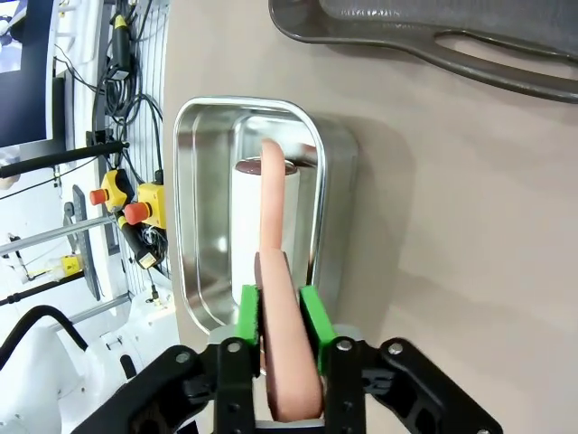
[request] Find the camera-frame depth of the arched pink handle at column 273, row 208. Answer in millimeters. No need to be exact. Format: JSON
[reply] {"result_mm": 158}
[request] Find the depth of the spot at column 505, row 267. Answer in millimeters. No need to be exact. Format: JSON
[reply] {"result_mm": 154}
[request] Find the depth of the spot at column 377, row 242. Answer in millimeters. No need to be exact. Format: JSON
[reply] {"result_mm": 204}
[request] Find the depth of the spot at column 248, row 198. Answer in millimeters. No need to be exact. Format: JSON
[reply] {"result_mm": 200}
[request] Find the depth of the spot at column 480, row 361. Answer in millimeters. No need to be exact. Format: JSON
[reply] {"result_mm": 172}
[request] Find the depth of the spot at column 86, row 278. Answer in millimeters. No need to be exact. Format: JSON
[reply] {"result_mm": 1100}
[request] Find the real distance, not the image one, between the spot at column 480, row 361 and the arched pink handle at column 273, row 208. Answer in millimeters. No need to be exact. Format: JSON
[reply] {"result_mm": 163}
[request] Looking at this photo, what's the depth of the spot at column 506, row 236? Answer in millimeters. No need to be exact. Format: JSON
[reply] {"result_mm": 151}
